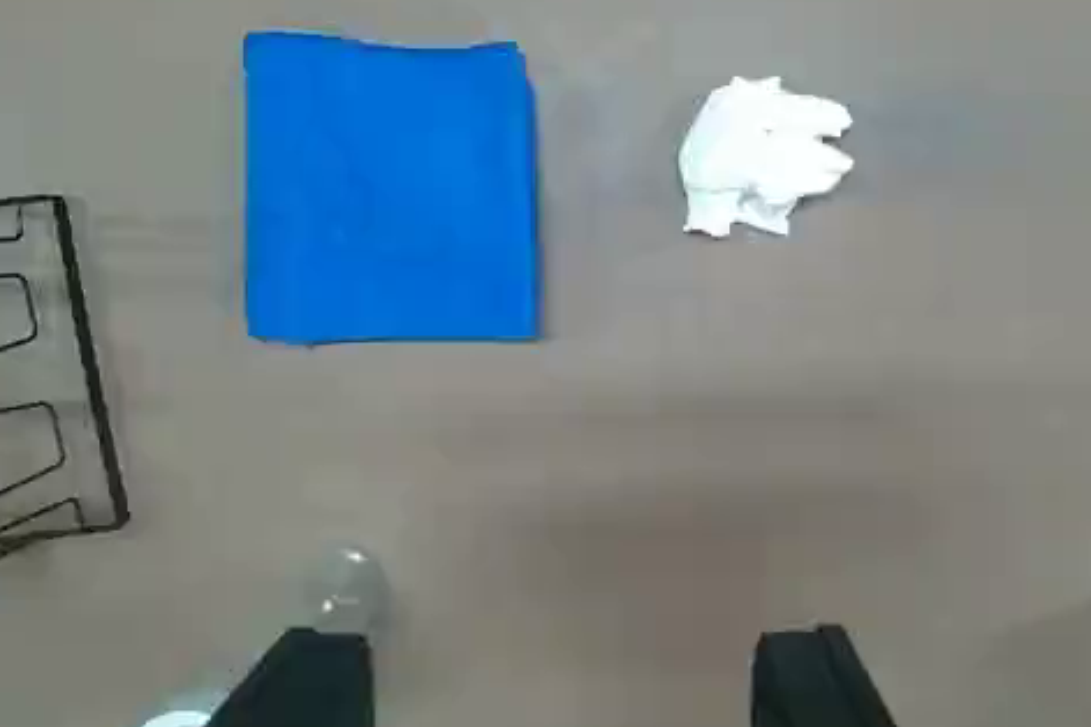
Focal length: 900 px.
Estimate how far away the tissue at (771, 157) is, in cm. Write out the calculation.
True size ≈ 10.5 cm
Endpoints: (679, 157), (848, 157)
Size in pixels = 848 - 679 = 169 px
Distance = focal length · true size / size in pixels = 900 · 10.5 / 169 = 55.9 cm
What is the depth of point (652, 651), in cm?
63.0
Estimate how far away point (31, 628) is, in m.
0.632
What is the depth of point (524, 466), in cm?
61.1
